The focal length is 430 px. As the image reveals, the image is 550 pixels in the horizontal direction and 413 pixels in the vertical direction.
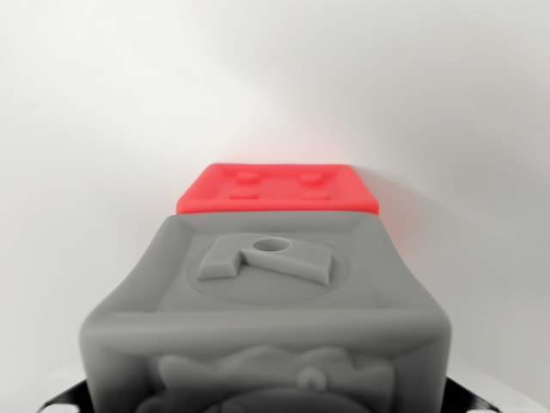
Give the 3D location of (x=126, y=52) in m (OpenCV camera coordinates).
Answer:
(-0.054, -0.054, 0.153)

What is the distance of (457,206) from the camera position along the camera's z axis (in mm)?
168

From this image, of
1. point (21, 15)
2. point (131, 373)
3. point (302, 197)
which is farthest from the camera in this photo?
point (21, 15)

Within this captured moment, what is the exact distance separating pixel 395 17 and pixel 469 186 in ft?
0.220

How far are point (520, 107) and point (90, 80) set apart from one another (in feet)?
0.505

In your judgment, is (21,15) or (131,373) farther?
(21,15)

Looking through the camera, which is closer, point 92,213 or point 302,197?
point 302,197

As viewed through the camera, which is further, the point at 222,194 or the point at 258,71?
the point at 258,71

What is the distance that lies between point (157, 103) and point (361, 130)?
0.075 meters

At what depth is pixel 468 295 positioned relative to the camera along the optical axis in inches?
7.01

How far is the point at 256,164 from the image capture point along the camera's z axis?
0.164 m

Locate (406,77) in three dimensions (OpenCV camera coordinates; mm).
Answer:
(44, -46, 155)

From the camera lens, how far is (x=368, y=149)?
0.532 feet

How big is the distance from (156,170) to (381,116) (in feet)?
0.283

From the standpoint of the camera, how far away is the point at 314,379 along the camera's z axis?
7.2 centimetres

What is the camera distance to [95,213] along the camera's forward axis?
0.559 feet

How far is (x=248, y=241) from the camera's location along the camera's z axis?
9.9 centimetres

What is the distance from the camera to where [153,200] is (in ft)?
0.553

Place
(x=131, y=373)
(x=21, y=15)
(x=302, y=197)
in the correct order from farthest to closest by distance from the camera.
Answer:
(x=21, y=15) > (x=302, y=197) > (x=131, y=373)

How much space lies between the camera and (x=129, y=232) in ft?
0.566

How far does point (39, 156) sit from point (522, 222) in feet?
0.608

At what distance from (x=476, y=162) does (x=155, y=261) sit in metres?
0.125

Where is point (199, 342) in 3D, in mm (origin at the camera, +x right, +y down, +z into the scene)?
(-13, 22, 70)
